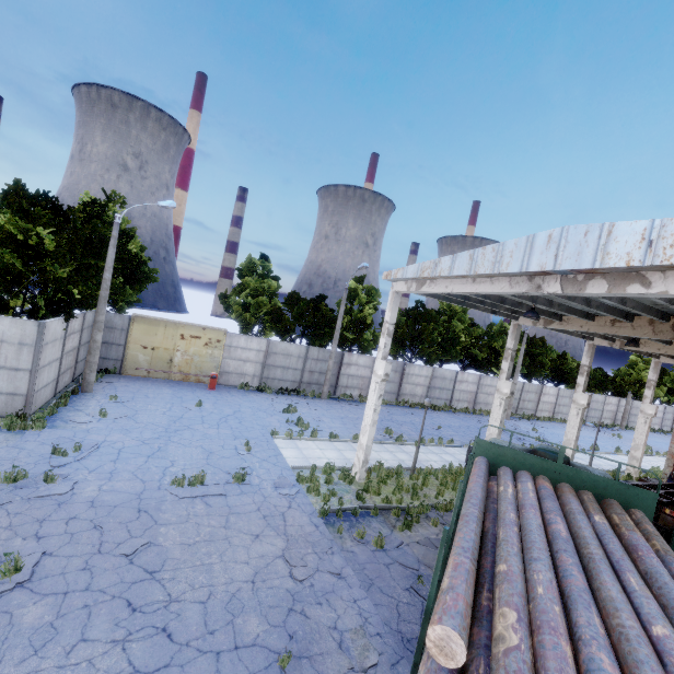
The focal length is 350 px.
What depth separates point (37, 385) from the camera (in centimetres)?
1370

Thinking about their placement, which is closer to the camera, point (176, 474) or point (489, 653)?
point (489, 653)

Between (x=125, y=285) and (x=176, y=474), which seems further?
(x=125, y=285)

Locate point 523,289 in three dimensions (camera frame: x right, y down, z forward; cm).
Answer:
(453, -115, 850)

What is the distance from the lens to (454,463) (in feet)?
59.9

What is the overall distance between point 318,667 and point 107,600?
411 cm

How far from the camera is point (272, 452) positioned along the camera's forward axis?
1491 cm

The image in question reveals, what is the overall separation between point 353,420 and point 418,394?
35.6 feet

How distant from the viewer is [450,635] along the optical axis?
300cm

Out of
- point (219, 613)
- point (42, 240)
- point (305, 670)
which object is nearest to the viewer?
point (305, 670)

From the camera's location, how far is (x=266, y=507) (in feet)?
35.3

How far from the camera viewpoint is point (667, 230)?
5776mm

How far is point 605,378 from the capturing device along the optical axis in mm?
50910

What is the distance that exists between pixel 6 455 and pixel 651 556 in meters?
15.5

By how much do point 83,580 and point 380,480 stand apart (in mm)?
9913

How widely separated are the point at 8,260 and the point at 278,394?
52.1 ft

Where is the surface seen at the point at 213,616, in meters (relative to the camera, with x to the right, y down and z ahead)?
(-2.36, 5.36, 6.74)

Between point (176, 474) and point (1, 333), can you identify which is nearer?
point (176, 474)

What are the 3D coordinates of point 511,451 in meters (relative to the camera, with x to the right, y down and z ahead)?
(3.90, 2.56, 7.83)

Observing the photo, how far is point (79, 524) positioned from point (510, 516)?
948 centimetres

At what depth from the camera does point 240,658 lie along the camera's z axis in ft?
19.9

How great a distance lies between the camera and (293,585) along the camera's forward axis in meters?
7.89

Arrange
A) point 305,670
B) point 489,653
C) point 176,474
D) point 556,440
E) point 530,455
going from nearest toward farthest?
point 489,653
point 305,670
point 530,455
point 176,474
point 556,440
